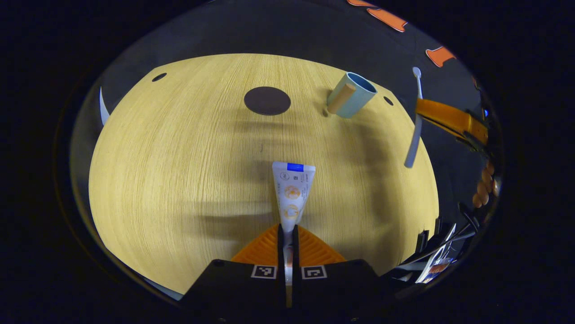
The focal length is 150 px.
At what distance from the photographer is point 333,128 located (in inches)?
9.88

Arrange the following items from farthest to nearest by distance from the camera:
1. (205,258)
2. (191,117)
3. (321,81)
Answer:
(321,81) > (191,117) > (205,258)

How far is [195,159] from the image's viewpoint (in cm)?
17.1

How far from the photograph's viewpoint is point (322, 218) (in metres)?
0.183

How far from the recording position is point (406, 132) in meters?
0.347

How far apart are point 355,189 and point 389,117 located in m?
0.319

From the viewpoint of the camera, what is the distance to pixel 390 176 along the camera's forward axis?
9.71 inches

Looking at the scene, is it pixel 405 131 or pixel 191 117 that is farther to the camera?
pixel 405 131

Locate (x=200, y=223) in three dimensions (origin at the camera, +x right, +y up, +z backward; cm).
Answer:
(-11.1, -8.7, -14.1)

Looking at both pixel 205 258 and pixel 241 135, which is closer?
pixel 205 258

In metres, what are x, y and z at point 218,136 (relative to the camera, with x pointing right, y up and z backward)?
(-0.103, 0.046, -0.192)

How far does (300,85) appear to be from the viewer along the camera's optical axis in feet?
0.932

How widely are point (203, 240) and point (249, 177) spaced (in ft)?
0.385

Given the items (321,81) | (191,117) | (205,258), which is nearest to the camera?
(205,258)

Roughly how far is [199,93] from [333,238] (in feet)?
1.241

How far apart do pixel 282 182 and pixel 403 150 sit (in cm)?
37.1

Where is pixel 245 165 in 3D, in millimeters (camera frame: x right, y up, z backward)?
(-57, -3, -186)

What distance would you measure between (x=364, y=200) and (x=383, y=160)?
12.0 centimetres

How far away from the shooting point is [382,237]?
0.191 metres

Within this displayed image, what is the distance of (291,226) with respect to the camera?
0.123 metres

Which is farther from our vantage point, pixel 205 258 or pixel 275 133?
pixel 275 133

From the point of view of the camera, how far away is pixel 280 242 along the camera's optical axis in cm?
9.9

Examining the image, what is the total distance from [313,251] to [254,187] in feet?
0.389
